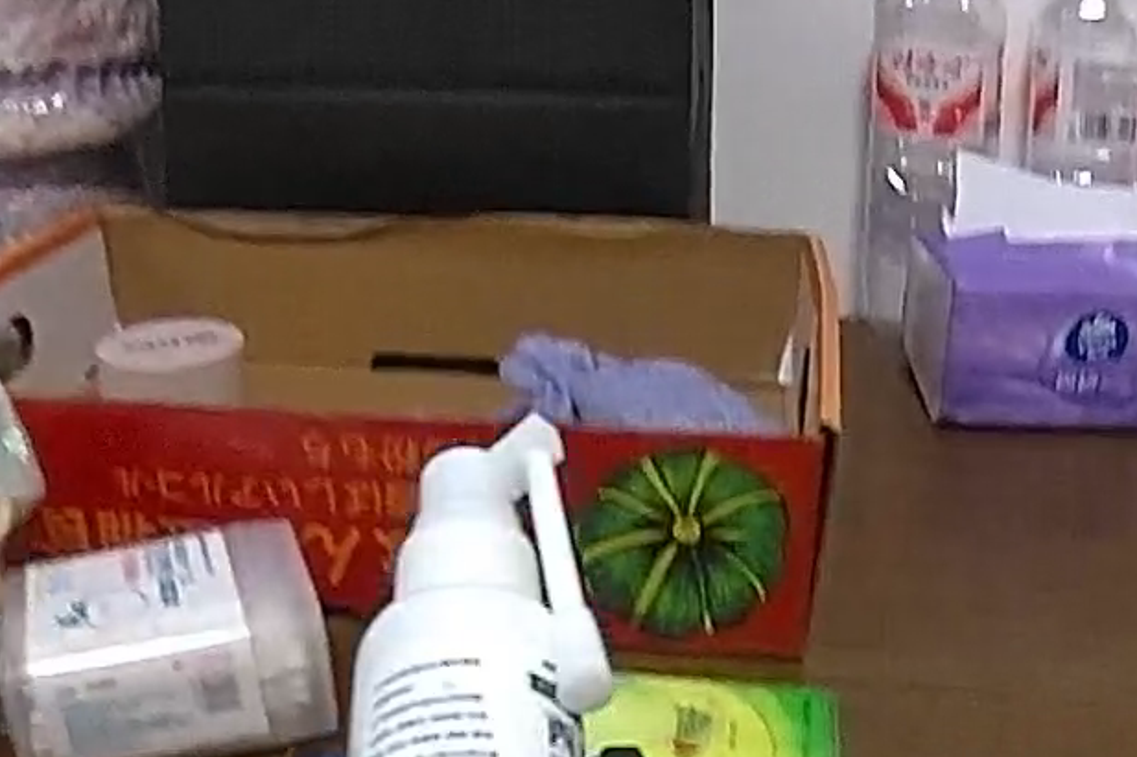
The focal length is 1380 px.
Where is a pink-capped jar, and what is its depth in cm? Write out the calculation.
Pixel: (172, 354)
Edge pixels: (94, 361), (244, 361)
Size in pixels = 244 - 94 = 150 px
Actual size ≈ 5.6 cm
Distance = focal length * actual size / size in pixels = 1380 * 5.6 / 150 = 51.5 cm
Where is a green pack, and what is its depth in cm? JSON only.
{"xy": [725, 741], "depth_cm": 31.7}
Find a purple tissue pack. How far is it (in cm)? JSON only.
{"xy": [1075, 336], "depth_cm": 52.0}
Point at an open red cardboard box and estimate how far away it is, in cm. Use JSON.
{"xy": [220, 461], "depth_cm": 39.4}
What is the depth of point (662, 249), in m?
0.569
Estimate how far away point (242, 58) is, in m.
0.612
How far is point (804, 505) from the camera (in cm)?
36.3
